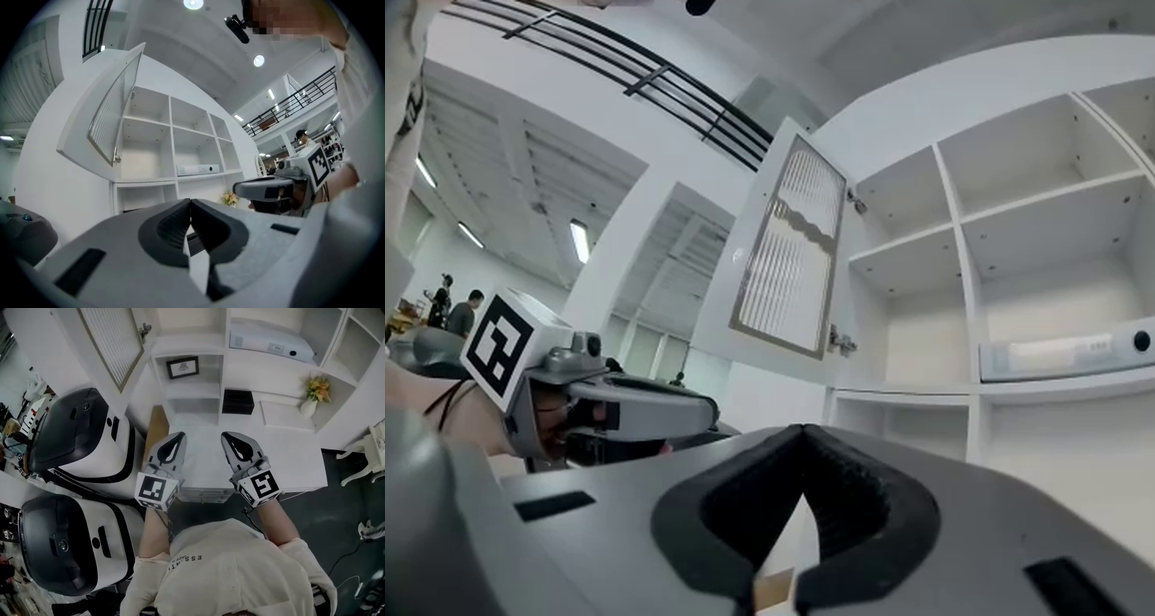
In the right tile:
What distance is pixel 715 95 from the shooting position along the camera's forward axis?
6.213 ft

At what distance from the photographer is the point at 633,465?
0.065 m

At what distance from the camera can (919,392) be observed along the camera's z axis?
12.52 inches

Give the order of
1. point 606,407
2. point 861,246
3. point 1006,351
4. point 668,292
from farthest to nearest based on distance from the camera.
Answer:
point 668,292, point 861,246, point 1006,351, point 606,407

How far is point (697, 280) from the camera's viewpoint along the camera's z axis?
326.3 centimetres

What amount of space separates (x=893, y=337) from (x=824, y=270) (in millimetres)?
320

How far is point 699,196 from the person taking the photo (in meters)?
1.563

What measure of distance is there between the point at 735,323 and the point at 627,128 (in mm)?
1784

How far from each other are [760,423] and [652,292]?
12.054 ft

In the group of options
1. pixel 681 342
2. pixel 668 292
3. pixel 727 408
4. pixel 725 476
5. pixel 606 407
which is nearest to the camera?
pixel 725 476

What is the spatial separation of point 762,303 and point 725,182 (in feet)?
5.307

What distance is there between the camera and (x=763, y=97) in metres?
2.717

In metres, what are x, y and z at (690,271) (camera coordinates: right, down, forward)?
(-1.055, -0.468, 3.083)

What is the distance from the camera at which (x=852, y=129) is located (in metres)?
1.447

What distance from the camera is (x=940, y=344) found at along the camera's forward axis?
513 mm

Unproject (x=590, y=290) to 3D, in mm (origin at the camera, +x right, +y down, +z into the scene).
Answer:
(-929, -86, 1111)

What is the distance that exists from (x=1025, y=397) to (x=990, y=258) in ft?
1.056

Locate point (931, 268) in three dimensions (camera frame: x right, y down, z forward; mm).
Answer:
(398, -99, 499)

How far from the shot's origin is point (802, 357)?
436mm

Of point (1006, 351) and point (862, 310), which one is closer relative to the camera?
point (1006, 351)

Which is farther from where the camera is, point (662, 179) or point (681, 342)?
point (681, 342)

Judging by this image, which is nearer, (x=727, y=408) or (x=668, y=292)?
(x=727, y=408)

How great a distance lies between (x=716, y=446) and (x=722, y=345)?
10.93 inches
